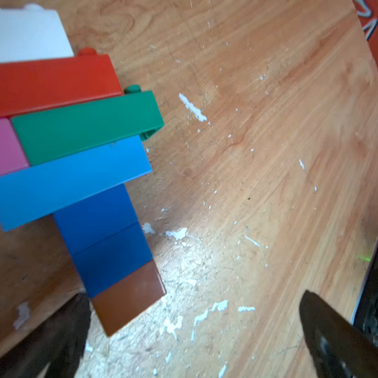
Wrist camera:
Input: I'm aiming for the blue block near (70, 156): left or right from here?
Output: Left, that's it.
Input: Looking at the wrist feed, should the fingers be moved up or down to point at the blue block near (70, 156)?
Output: Up, in the camera frame.
Input: How far does the arm still need to advance before the fingertips are even with the blue block near (70, 156)?
Output: 2.4 centimeters in the pointing direction.
